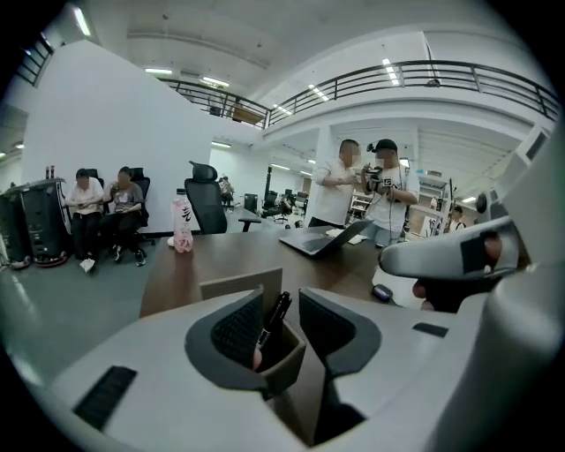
**Question:** depth from camera for the pen holder at x=236, y=285
Tell me briefly.
**Answer:** Estimated at 11 cm.

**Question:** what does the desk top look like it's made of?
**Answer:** Brown wood or wood laminate

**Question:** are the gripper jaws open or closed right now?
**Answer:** Open

**Question:** Compute the norm of the vector from the pen holder at x=236, y=285 to pixel x=257, y=205. Tell me briefly.
**Answer:** They're about 579 cm apart.

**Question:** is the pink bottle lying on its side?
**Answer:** No, it's standing upright on the desk.

**Question:** Along the viewing direction, how far away is pixel x=219, y=229? Tell me briefly.
**Answer:** Maybe 119 cm.

**Question:** Quick check: how far is pixel x=360, y=285 from pixel x=269, y=245? Tell me briefly.
**Answer:** Approximately 38 cm.

